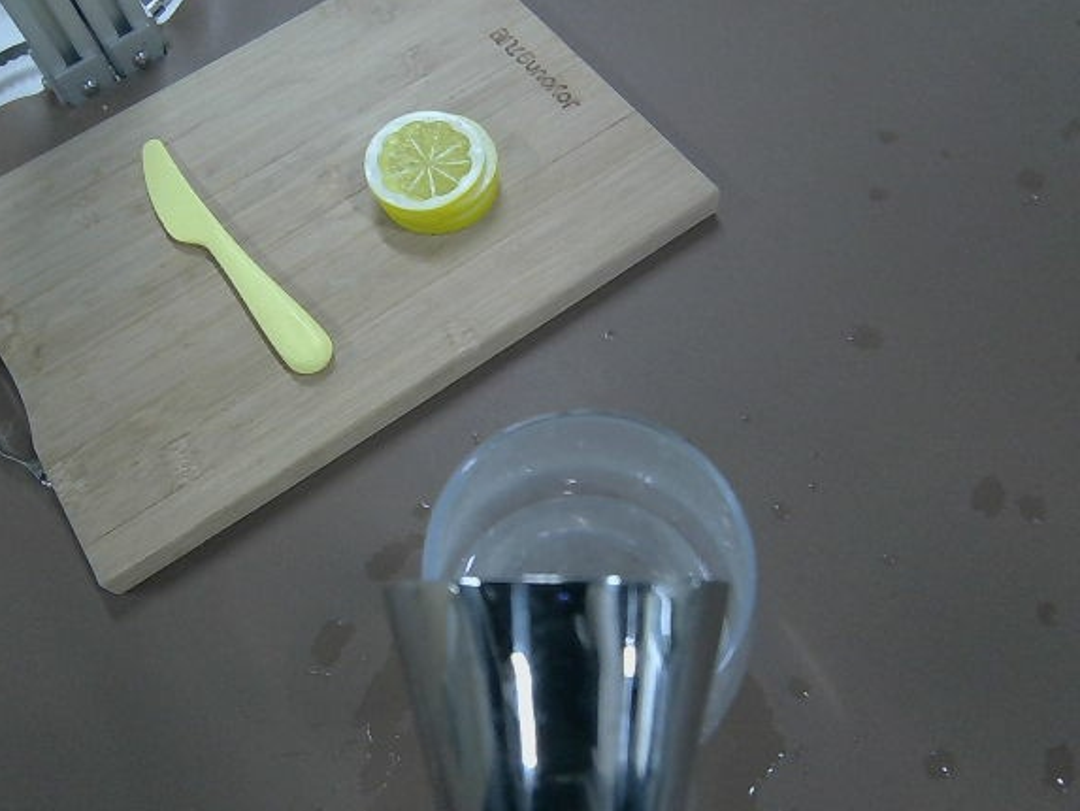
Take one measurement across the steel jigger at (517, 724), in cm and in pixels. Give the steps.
True span ≈ 3.6 cm
Edges: (417, 724), (700, 724)
Apparent span = 700 − 417 = 283 px
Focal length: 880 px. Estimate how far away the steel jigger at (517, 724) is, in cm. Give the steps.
Depth = focal length × true span / apparent span = 880 × 3.6 / 283 = 11.2 cm
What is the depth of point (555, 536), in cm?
19.1
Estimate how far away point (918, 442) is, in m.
0.374
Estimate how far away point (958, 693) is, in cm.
33.2
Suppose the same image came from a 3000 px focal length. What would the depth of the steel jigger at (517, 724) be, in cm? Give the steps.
Depth = focal length × true span / apparent span = 3000 × 3.6 / 283 = 38.2 cm
